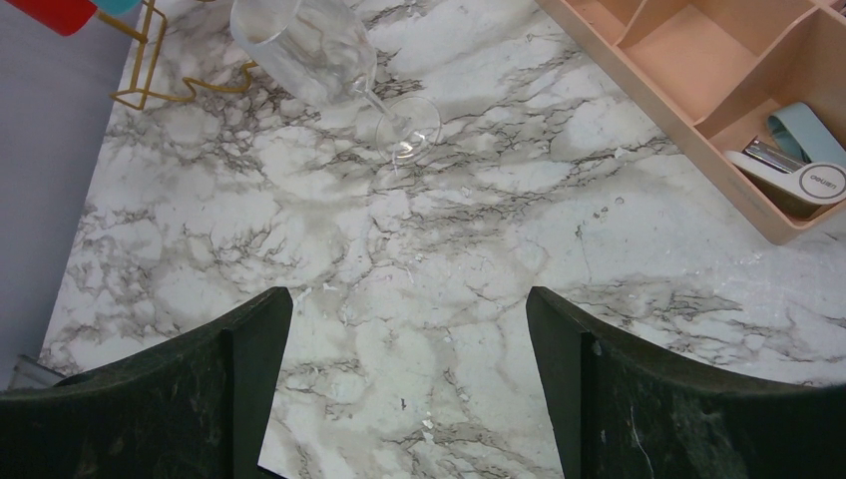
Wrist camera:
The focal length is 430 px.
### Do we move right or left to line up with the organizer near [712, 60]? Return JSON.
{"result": "right"}

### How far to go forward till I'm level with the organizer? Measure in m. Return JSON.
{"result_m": 0.190}

